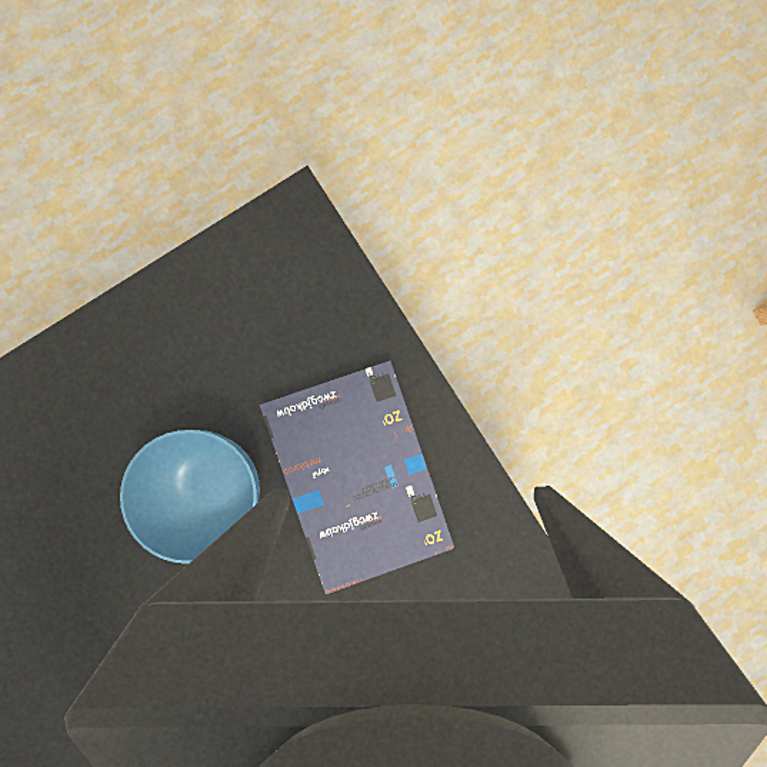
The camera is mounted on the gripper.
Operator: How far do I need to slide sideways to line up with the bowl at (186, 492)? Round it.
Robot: 0.27 m left
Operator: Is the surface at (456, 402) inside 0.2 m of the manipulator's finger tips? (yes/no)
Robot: no
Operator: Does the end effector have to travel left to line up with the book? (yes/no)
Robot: yes
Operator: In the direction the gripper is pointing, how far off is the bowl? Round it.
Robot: 0.22 m
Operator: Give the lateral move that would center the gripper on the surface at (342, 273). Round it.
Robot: 0.08 m left
